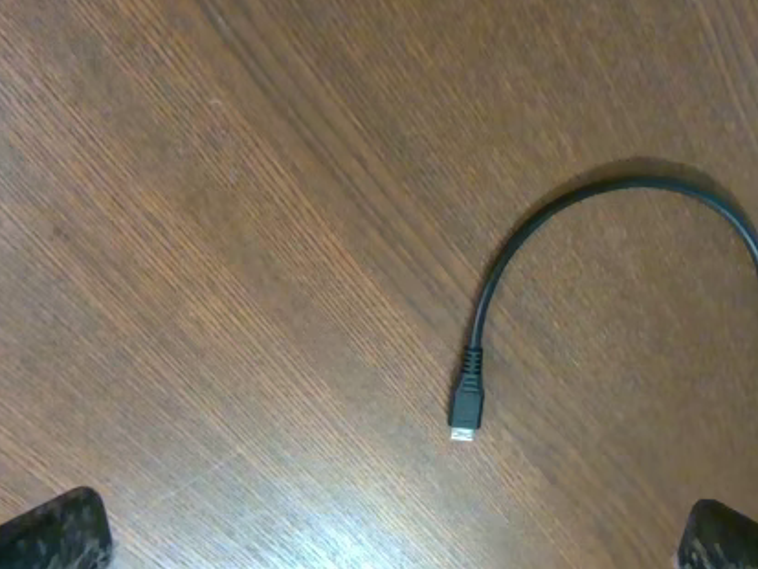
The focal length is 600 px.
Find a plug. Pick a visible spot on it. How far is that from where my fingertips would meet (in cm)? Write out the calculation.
Where the fingertips would meet: at (401, 527), depth ~ 9.5 cm
Plug: at (468, 388), depth ~ 27.8 cm
Ahead = object depth - fingertip depth = 27.8 - 9.5 = 18.3 cm
Right of the fingertips ~ 3.0 cm
Down from the fingertips ~ -0.1 cm
Straight-line distance = sqrt(ahead**2 + right**2 + down**2) = sqrt(18.3**2 + 3.0**2 + (-0.1)**2) = 18.5 cm
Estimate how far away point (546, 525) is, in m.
0.31
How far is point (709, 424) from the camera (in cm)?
31.3
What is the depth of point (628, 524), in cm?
32.2
